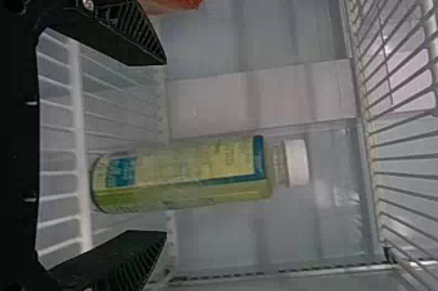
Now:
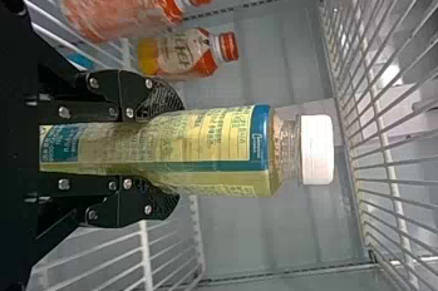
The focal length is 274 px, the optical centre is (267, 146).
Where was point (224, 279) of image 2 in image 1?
[202, 277]
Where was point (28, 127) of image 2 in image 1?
on the gripper
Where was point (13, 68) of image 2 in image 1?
on the gripper
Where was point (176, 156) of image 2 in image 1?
moved
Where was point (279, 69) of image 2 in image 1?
[282, 19]
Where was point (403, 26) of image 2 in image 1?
out of view
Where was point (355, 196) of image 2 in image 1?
[371, 180]
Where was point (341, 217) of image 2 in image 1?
[350, 206]
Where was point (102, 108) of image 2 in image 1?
moved
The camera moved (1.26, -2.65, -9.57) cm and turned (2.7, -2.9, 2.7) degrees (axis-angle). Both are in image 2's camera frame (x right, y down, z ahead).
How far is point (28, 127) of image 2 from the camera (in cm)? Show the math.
Match in image 1: it moves with the camera, so can't triangulate
Estimated depth: about 8.7 cm
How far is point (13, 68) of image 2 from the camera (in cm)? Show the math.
Match in image 1: it moves with the camera, so can't triangulate
Estimated depth: about 8.2 cm
